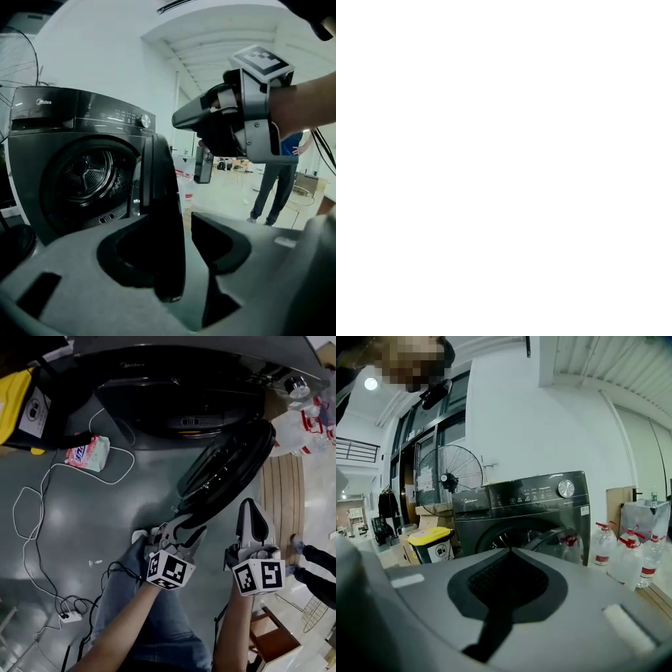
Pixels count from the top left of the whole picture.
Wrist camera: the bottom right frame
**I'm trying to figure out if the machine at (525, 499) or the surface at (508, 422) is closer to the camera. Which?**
The machine at (525, 499)

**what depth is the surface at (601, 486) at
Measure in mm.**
866 mm

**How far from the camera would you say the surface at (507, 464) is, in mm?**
1106 mm

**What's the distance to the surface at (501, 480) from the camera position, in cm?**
114.4 cm

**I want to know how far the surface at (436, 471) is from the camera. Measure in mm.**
1693 mm

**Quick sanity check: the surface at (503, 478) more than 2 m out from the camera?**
Nope

